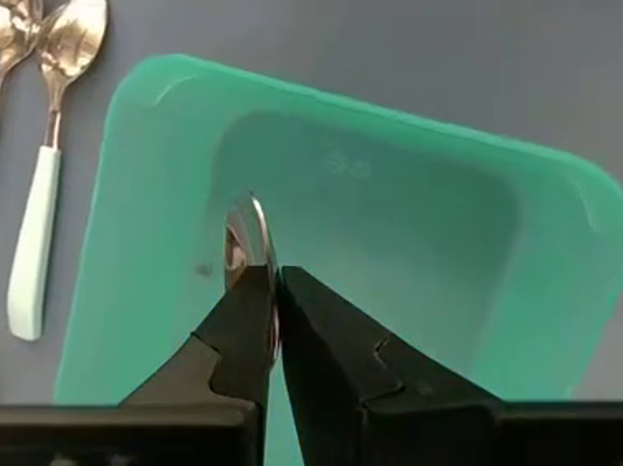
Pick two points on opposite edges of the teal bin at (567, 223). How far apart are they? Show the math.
Real size: about 16.5 cm
Opposite edges: (87, 222), (605, 320)
Apparent size = sqrt((605 - 87)^2 + (320 - 222)^2) = 527 px
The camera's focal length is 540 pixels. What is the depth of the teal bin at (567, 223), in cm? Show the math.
Distance = focal length * real size / apparent size = 540 * 16.5 / 527 = 16.9 cm
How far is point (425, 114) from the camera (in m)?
0.181
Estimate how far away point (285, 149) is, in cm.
19.7
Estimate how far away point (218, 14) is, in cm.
20.1
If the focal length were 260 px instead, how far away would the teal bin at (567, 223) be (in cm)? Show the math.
Distance = focal length * real size / apparent size = 260 * 16.5 / 527 = 8.1 cm
